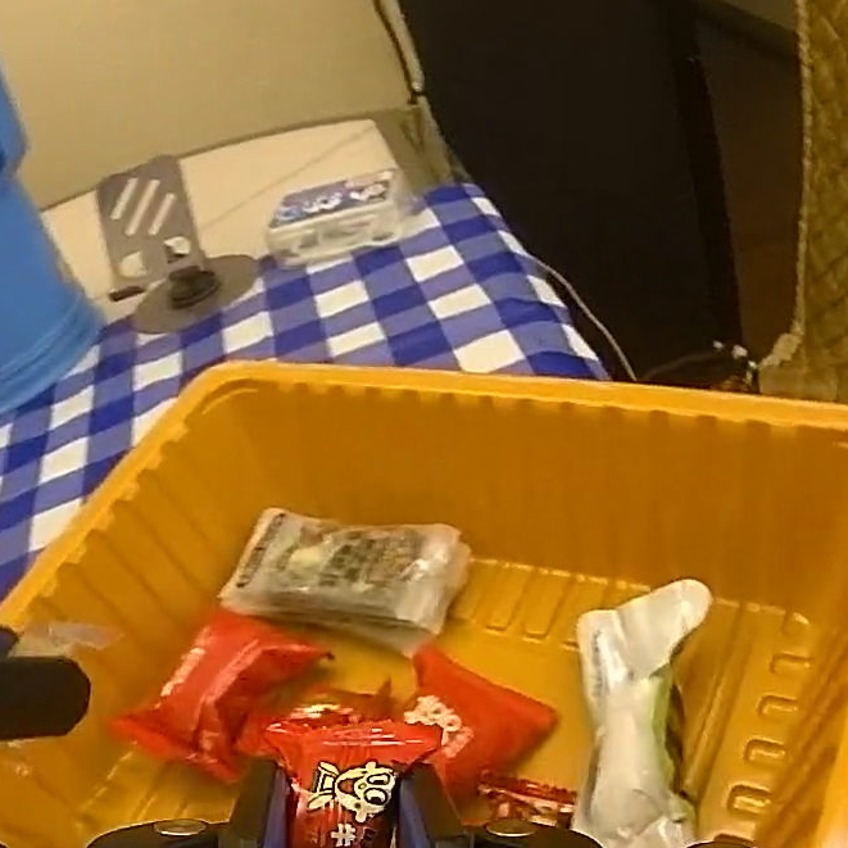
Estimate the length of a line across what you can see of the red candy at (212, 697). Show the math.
True size ≈ 5.7 cm
Opposite edges: (167, 759), (266, 623)
Apparent size = sqrt((266 - 167)^2 + (759 - 623)^2) = 168 px
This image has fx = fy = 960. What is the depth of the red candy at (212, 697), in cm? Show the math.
Depth = focal length * true size / apparent size = 960 * 5.7 / 168 = 32.6 cm
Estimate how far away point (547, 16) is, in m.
0.817
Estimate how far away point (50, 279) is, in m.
0.573
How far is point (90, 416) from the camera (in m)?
0.532
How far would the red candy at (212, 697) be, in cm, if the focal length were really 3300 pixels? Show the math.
Depth = focal length * true size / apparent size = 3300 * 5.7 / 168 = 112.0 cm
